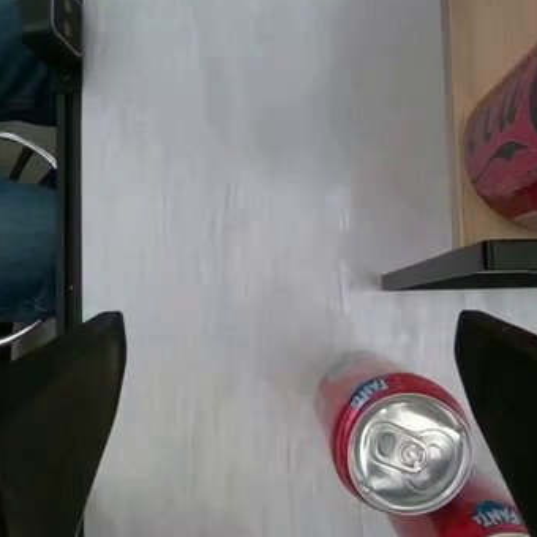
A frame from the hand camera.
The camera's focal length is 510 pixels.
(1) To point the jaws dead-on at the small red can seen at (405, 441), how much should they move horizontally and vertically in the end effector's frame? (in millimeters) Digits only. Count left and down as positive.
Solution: (-59, 102)
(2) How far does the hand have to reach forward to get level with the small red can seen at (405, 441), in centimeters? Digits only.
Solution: 9
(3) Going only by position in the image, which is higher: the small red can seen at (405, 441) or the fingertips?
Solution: the fingertips
